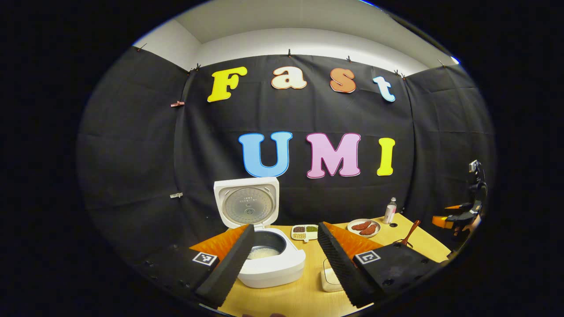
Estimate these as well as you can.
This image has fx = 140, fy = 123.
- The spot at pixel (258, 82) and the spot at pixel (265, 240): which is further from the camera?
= spot at pixel (258, 82)
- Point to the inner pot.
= (264, 252)
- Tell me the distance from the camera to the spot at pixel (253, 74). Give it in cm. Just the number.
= 82.1
